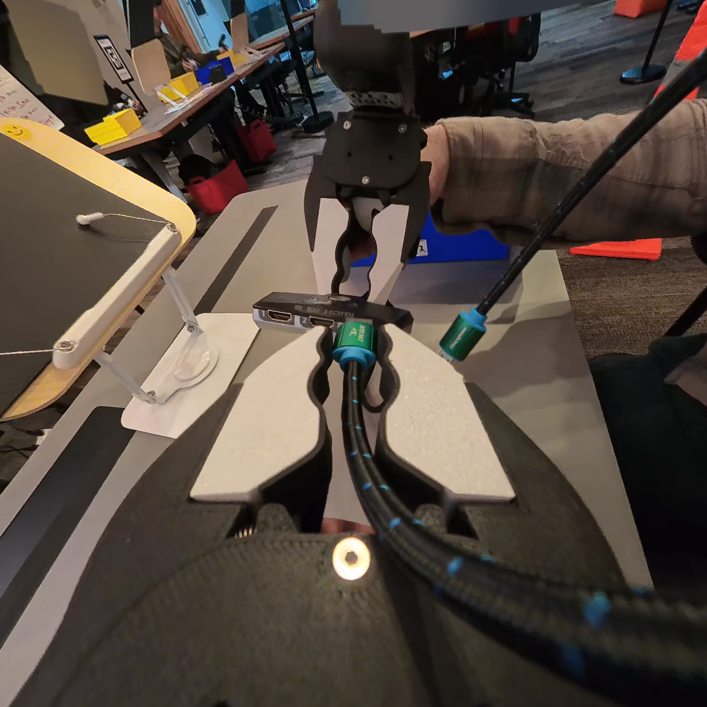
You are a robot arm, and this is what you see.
For this photo, is the point at (235, 193) or the point at (291, 375) closer to the camera? Answer: Going with the point at (291, 375).
For this photo, is the point at (93, 401) or the point at (679, 548) closer to the camera? Answer: Going with the point at (679, 548).
For this photo, is the point at (225, 415) or the point at (212, 122) closer to the camera? Answer: Going with the point at (225, 415).
